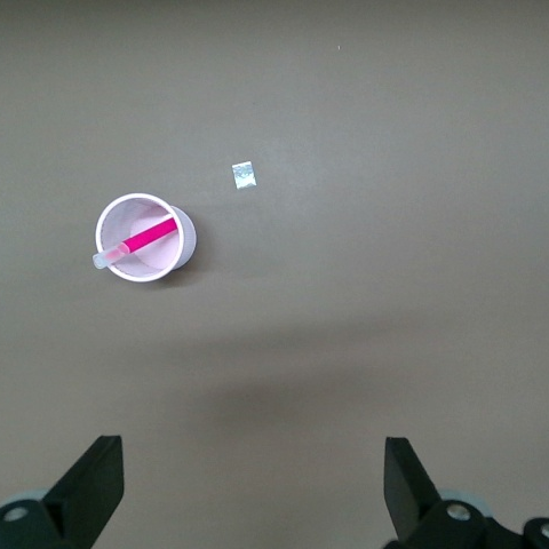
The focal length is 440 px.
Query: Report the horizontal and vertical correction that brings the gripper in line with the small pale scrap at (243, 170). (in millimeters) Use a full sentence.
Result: The lateral and vertical move bringing the gripper in line with the small pale scrap at (243, 170) is 40 mm to the left and 160 mm up.
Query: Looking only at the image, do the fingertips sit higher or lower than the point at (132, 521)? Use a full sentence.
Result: The fingertips are higher in the image.
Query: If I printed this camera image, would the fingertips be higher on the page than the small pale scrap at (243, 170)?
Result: No.
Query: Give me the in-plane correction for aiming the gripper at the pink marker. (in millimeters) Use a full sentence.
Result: The planar move that aligns the end effector with the pink marker is 168 mm to the left and 59 mm up.
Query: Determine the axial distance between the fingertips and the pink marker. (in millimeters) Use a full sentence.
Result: Only counting the approach direction, the pink marker is forward of the fingertip plane by 284 mm.
